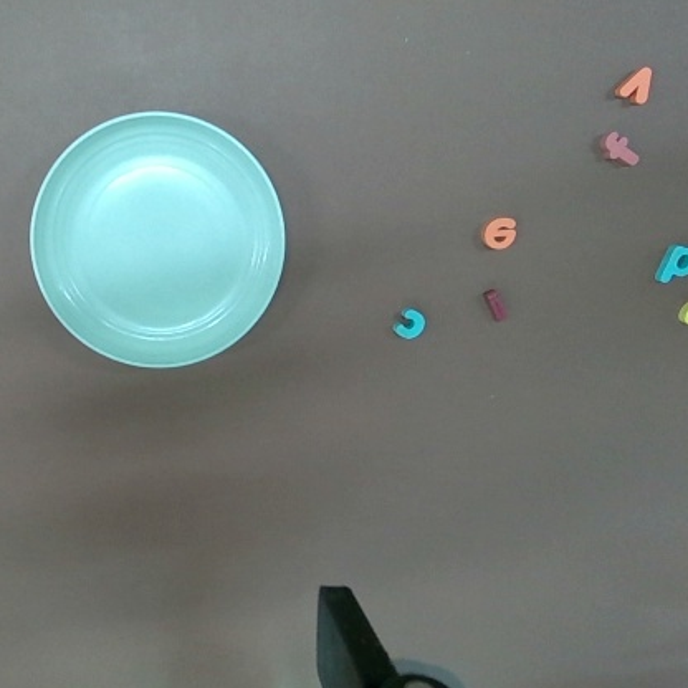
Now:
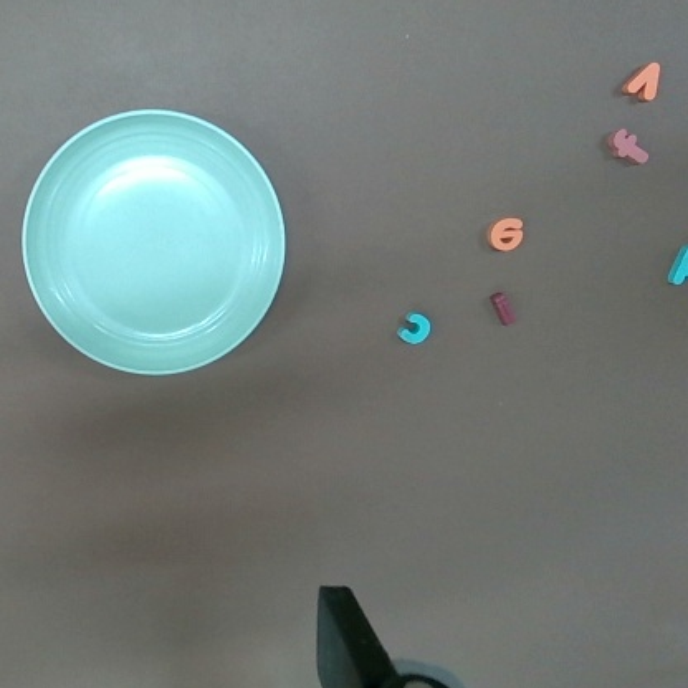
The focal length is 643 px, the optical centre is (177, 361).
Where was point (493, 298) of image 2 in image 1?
[486, 295]
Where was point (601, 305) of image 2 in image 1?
[590, 302]
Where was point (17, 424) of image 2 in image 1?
[25, 414]
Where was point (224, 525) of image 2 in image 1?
[224, 511]
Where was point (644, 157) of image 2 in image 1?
[634, 159]
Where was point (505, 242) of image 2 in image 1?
[498, 241]
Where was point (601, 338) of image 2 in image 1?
[590, 333]
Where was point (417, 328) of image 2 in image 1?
[412, 323]
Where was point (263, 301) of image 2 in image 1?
[263, 298]
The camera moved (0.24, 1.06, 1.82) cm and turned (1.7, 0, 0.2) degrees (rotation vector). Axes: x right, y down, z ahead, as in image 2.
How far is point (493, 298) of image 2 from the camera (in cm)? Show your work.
Match in image 1: (486, 295)
Lens distortion: small
Corrected for the turn = (486, 295) rotated by (-1.7, 0, -0.2) degrees = (485, 313)
Shift in y = 313 − 298 = 15 px
Pixels from centre = 313 − 361 = -48 px
Depth = (focal length × move down − pixels from centre × move ahead) ÷ shift = (643 × 1.06 − (-48) × 1.82) ÷ 15 = (681.58 − (-87.36)) ÷ 15 = 768.94 ÷ 15 = 51.3 cm
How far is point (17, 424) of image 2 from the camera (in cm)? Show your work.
Match in image 1: (25, 414)
Lens distortion: small
Corrected for the turn = (25, 414) rotated by (-1.7, 0, -0.2) degrees = (25, 434)
Shift in y = 434 − 424 = 10 px
Pixels from centre = 434 − 361 = 73 px
Depth = (focal length × move down − pixels from centre × move ahead) ÷ shift = (643 × 1.06 − 73 × 1.82) ÷ 10 = (681.58 − 132.86) ÷ 10 = 548.72 ÷ 10 = 54.9 cm
